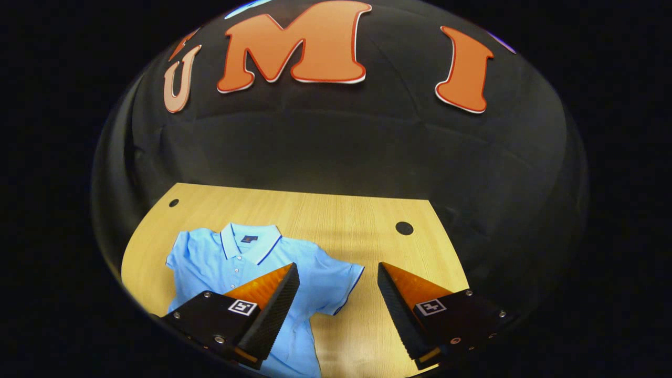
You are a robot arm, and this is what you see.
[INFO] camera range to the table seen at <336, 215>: 446 mm
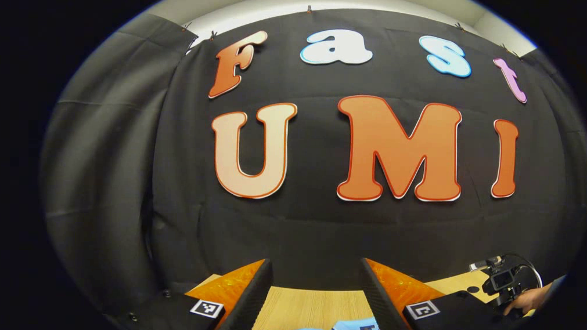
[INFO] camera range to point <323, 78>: 500 mm
